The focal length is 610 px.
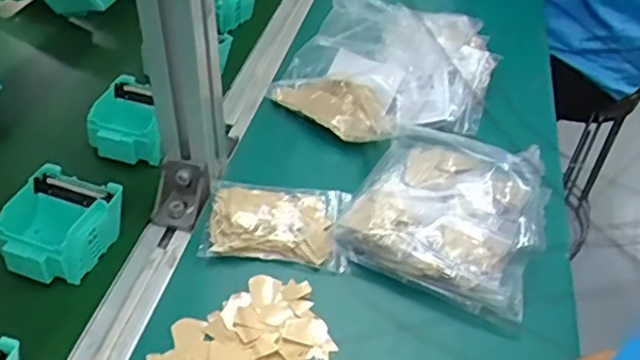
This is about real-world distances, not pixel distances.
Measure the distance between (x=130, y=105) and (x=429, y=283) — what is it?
317 millimetres

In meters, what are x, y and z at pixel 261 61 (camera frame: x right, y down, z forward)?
(-0.064, -0.131, 0.672)

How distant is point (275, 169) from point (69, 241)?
203 mm

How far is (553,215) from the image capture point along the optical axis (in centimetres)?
49.7

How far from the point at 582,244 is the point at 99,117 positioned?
4.220 ft

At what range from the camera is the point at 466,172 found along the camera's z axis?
0.515 meters

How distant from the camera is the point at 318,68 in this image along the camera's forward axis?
62.9 cm

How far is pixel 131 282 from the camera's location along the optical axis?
45.4 centimetres

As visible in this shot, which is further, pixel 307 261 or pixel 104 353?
pixel 307 261

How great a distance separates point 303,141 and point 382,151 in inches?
2.98

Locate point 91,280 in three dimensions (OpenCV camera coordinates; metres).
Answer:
(-0.174, 0.077, 0.466)

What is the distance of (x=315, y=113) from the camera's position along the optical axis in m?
0.581

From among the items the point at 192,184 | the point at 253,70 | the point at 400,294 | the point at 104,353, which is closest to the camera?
the point at 104,353

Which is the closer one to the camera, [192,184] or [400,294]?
[400,294]

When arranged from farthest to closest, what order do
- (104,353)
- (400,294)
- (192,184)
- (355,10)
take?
(355,10)
(192,184)
(400,294)
(104,353)

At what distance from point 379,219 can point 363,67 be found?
0.210 metres

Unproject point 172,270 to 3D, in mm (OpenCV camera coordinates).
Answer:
(-113, 69, 469)

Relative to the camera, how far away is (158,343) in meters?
0.422

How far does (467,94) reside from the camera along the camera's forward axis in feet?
1.989

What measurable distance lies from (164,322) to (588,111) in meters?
0.877

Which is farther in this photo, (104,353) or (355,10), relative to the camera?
(355,10)

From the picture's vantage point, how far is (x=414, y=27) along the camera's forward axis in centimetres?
61.3

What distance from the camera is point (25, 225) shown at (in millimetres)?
472
